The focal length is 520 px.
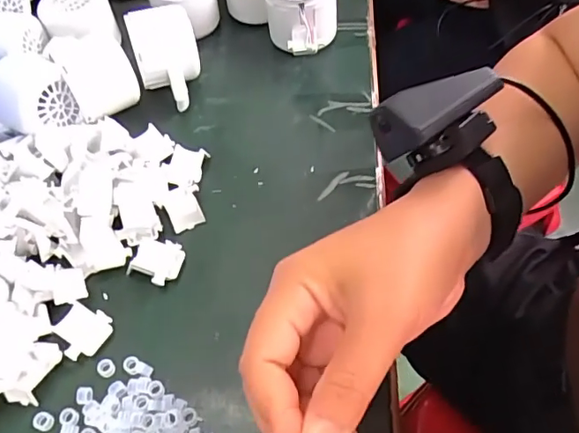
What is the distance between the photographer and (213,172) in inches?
14.84

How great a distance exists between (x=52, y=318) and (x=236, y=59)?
266mm

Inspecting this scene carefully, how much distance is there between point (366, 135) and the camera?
0.388 m

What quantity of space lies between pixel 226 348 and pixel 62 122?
213 millimetres

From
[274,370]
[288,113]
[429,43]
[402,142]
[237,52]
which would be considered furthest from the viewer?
[429,43]

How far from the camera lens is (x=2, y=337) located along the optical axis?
0.302 metres

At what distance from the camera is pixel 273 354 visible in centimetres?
21.3

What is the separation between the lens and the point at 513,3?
722 mm

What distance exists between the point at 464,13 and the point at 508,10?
5.7 cm

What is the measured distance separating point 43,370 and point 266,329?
0.148 metres

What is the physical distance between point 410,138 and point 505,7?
1.941ft

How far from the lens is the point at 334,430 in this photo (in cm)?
20.1

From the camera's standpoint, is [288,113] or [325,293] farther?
[288,113]

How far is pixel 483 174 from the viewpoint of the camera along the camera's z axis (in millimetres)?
263

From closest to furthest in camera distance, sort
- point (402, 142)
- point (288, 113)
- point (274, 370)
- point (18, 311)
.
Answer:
point (274, 370), point (402, 142), point (18, 311), point (288, 113)

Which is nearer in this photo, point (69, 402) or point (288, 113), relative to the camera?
point (69, 402)

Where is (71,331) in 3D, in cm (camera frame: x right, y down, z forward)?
(-12.4, 6.6, 29.7)

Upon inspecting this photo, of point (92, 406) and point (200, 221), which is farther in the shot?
point (200, 221)

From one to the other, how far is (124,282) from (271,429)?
0.535ft

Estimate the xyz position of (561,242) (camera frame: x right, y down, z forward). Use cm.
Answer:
(28.5, 2.8, 54.5)

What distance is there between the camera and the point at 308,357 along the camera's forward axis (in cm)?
24.9

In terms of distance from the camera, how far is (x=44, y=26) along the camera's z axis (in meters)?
0.436

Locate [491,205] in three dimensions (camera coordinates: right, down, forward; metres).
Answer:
(0.103, -0.005, 0.267)
